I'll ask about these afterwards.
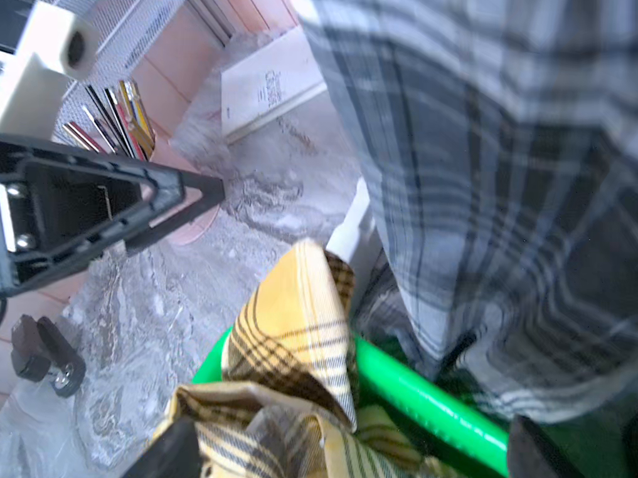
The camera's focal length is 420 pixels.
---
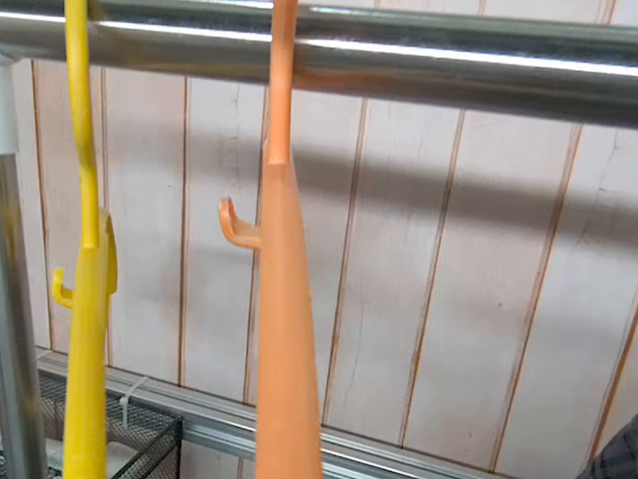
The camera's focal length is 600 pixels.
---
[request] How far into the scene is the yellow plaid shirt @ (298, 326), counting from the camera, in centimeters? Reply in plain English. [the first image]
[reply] From the look of it, the yellow plaid shirt @ (298, 326) is 28 cm from the camera.
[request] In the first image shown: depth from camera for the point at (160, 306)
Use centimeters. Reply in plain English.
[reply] From the look of it, the point at (160, 306) is 55 cm from the camera.
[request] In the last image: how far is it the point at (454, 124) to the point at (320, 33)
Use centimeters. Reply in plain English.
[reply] The point at (454, 124) and the point at (320, 33) are 27 cm apart.
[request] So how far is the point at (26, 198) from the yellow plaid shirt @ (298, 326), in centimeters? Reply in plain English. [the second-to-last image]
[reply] Going straight from the point at (26, 198) to the yellow plaid shirt @ (298, 326) covers 16 cm.
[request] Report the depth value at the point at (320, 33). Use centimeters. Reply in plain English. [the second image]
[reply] Seen from the camera, the point at (320, 33) lies at a depth of 19 cm.
